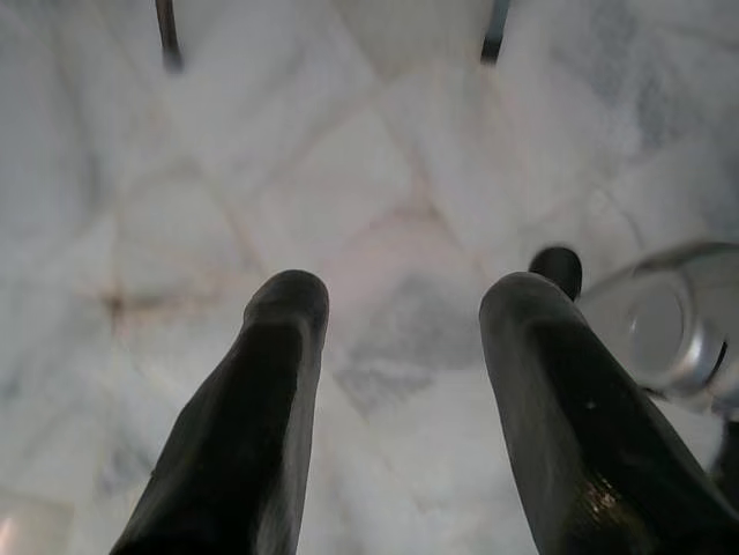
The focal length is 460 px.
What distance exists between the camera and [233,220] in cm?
63.7

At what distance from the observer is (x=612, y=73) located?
0.581m

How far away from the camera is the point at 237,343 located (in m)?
0.074

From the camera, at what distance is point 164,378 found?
0.656 metres

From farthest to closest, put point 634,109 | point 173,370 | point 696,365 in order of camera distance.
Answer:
point 173,370 > point 634,109 > point 696,365

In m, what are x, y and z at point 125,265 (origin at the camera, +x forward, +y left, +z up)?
(0.655, 0.352, 0.024)

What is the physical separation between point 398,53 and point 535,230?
293 millimetres

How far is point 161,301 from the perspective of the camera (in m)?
0.652

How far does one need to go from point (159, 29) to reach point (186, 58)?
4.5cm

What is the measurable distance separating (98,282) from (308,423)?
0.694m

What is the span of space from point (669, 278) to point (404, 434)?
422 mm

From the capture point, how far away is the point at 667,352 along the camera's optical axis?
0.272 metres

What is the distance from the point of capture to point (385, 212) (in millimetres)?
617

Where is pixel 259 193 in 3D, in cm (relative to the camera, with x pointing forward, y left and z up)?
(63.2, 15.4, 12.1)

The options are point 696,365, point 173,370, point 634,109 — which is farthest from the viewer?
point 173,370

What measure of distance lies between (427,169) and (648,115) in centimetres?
28.6

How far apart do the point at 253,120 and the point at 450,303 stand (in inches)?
14.34

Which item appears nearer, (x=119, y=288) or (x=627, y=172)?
(x=627, y=172)

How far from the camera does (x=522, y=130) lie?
0.596 metres

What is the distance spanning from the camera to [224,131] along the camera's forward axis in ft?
2.074

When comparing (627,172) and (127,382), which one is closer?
(627,172)

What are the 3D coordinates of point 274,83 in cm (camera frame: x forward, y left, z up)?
(62.3, 13.2, 26.9)

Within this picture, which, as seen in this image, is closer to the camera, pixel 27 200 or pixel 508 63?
pixel 508 63
